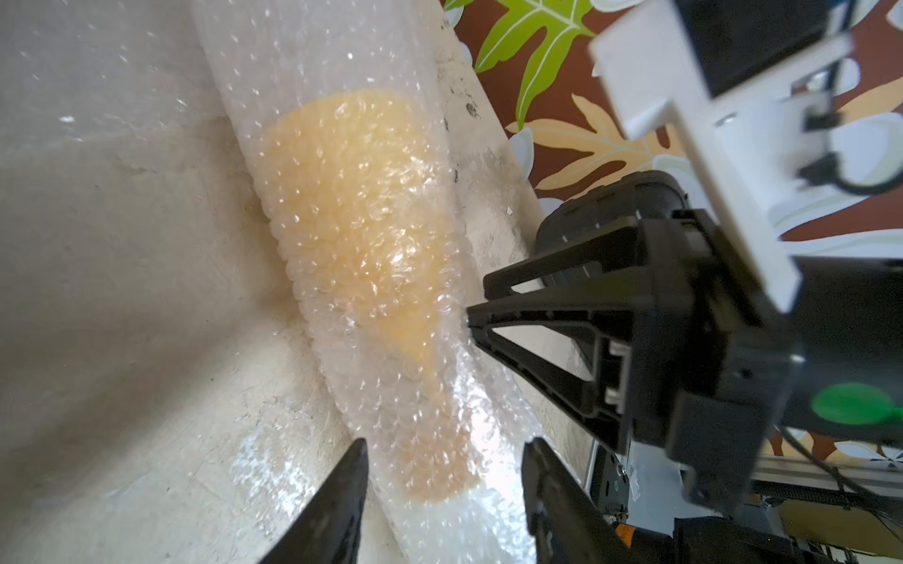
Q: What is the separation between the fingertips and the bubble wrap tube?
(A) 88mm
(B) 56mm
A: (B) 56mm
